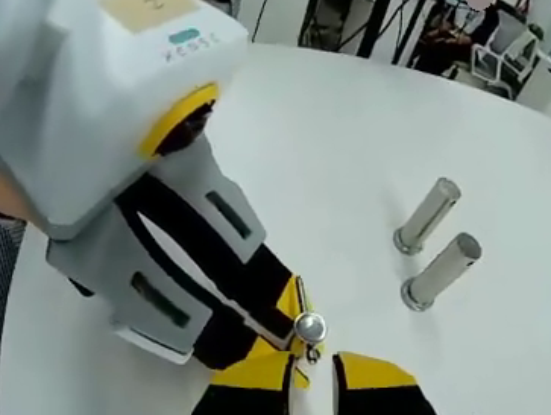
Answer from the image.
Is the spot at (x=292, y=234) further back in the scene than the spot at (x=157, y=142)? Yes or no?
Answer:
yes
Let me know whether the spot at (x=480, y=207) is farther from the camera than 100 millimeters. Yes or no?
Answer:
yes
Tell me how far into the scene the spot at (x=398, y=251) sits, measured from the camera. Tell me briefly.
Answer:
Roughly 229 millimeters.
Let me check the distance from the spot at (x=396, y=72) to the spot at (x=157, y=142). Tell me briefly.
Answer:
About 498 millimeters.
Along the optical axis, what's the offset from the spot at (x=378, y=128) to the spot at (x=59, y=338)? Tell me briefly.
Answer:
-189 millimeters.
